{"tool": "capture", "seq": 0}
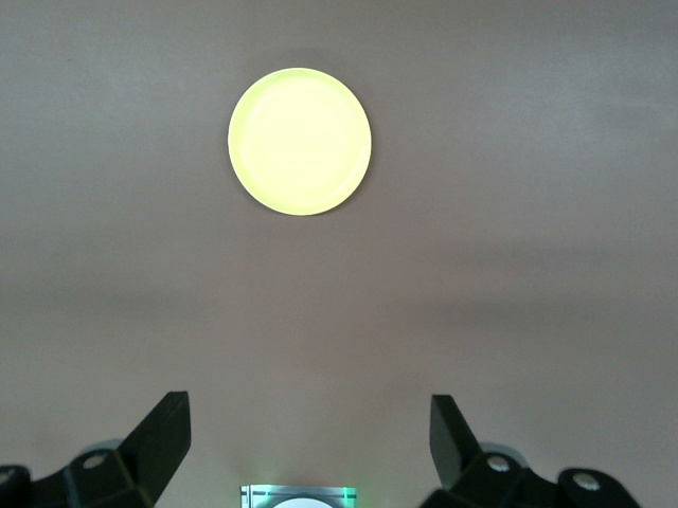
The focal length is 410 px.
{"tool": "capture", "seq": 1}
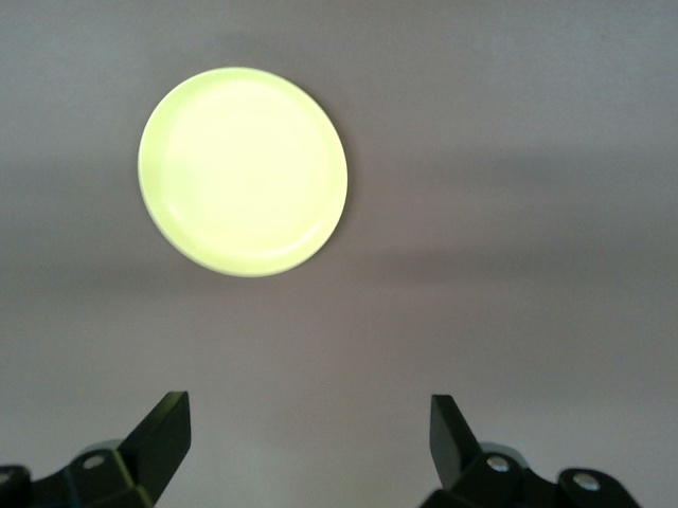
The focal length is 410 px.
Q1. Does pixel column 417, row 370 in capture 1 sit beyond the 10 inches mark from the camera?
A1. Yes.

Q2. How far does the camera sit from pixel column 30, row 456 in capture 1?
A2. 19.4 inches.

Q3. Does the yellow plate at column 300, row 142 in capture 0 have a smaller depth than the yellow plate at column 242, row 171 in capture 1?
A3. No.

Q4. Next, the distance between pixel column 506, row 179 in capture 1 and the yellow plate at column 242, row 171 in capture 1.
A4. 9.7 inches.

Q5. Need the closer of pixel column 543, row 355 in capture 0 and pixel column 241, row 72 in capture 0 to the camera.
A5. Pixel column 241, row 72 in capture 0.

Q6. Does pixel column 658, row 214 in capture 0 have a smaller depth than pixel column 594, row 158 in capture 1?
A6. No.

